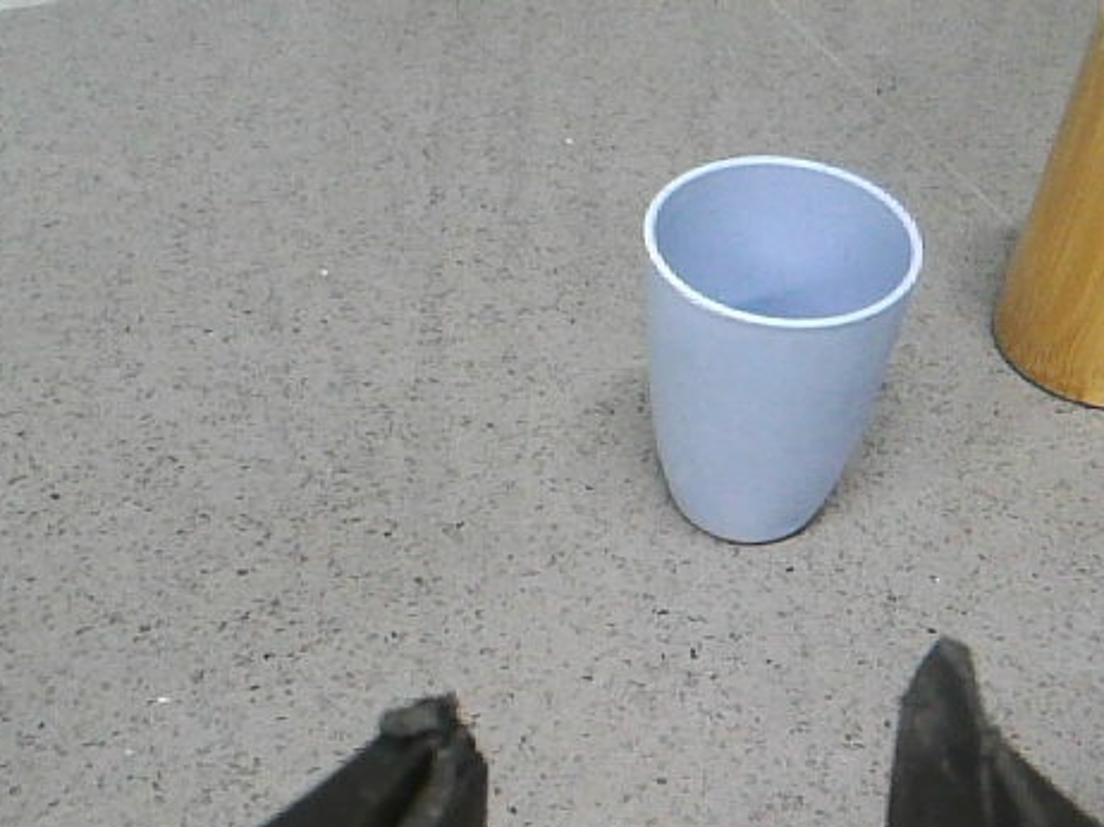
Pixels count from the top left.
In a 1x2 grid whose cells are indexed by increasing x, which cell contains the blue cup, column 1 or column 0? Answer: column 1
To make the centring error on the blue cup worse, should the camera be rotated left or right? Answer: left
